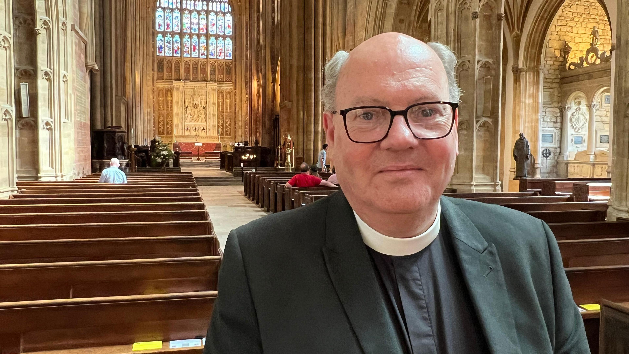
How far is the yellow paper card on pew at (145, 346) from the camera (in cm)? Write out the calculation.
Opposite edges: (132, 347), (162, 344)
True size ~ 15.1 cm
Size in pixels = sqrt((162 - 132)**2 + (347 - 344)**2) = 30 px
Focal length ~ 450 px
Distance from the camera = focal length * true size / size in pixels = 450 * 15.1 / 30 = 226.5 cm
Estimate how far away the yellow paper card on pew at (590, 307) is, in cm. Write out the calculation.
Opposite edges: (579, 307), (600, 306)
True size ~ 13.2 cm
Size in pixels = sqrt((600 - 579)**2 + (307 - 306)**2) = 21 px
Distance from the camera = focal length * true size / size in pixels = 450 * 13.2 / 21 = 282.9 cm
